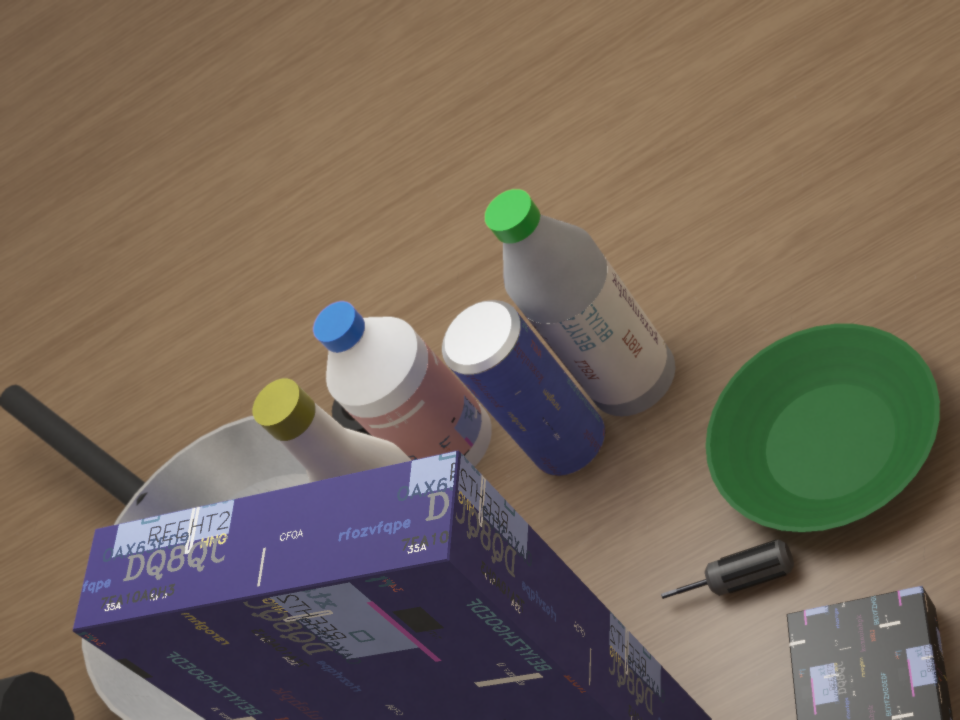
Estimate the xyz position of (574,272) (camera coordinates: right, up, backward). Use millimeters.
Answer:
(56, 52, -1000)

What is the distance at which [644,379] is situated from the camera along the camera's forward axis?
107.5 cm

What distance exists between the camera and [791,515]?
982 millimetres

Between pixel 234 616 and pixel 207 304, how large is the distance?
2.086 feet

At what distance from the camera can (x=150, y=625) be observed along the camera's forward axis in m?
0.77

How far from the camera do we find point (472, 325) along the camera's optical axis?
3.341 feet

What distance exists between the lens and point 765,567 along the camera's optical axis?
38.08 inches

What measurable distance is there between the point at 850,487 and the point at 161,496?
50.3 cm

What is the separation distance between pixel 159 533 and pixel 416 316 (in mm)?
477

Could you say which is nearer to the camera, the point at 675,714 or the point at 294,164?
the point at 675,714

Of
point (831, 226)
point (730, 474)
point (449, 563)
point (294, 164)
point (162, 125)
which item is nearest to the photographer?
point (449, 563)

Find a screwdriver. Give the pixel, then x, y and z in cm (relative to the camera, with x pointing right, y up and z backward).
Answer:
[744, 569], at (15.3, -12.1, -97.1)

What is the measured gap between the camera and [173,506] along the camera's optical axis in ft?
4.00

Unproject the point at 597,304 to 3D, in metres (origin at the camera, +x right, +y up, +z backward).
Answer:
(0.071, 0.034, -1.018)

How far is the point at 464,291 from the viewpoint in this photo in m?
1.23

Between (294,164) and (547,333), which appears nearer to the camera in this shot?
(547,333)

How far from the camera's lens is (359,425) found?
1.18 m

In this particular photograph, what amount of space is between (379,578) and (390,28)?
2.712ft

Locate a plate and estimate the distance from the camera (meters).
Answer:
(822, 427), 1.018 meters
